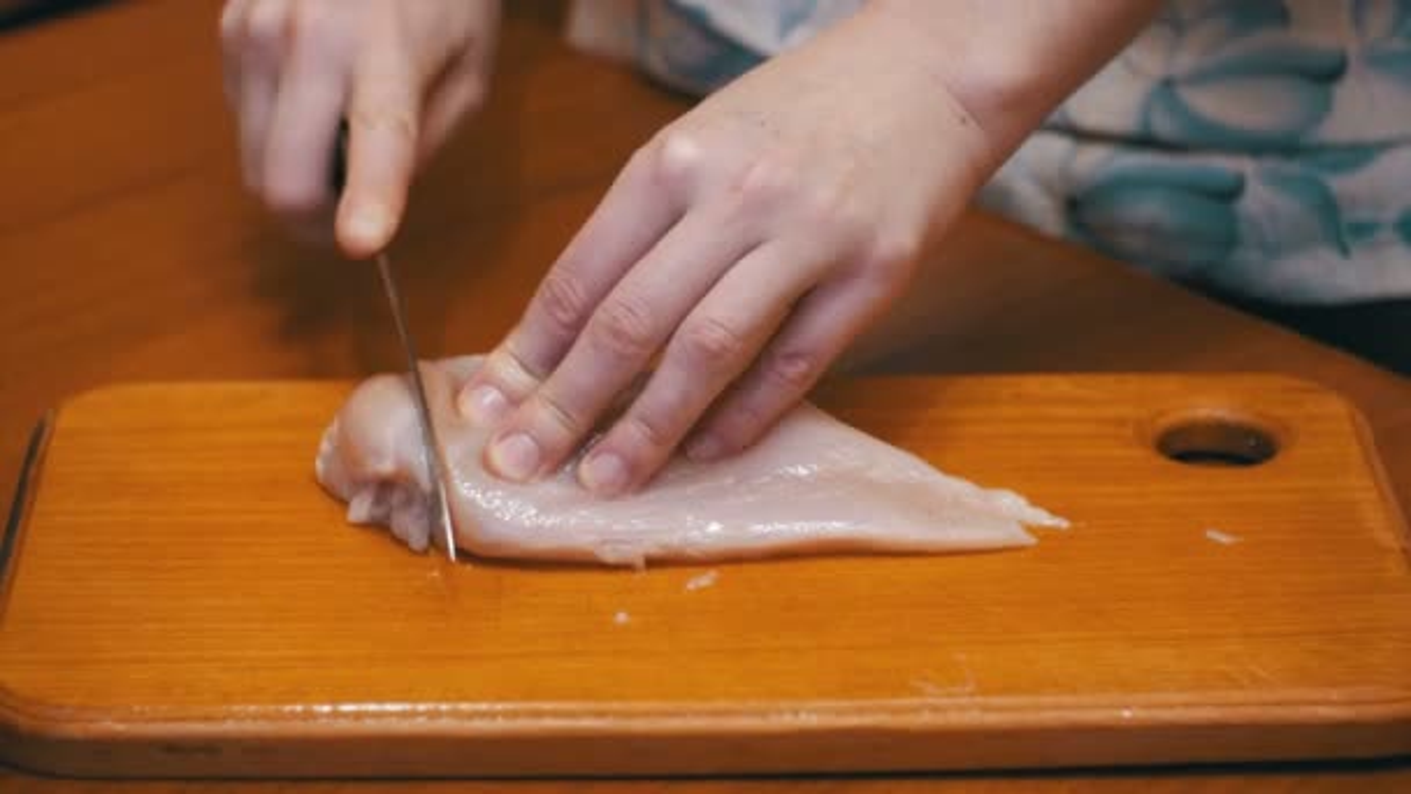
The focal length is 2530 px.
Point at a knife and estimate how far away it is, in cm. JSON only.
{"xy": [411, 367], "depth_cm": 68.5}
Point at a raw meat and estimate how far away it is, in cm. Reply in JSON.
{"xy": [678, 504], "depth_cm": 66.9}
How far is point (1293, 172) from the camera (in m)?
0.78
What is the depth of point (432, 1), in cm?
75.0
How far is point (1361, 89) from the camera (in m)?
0.76
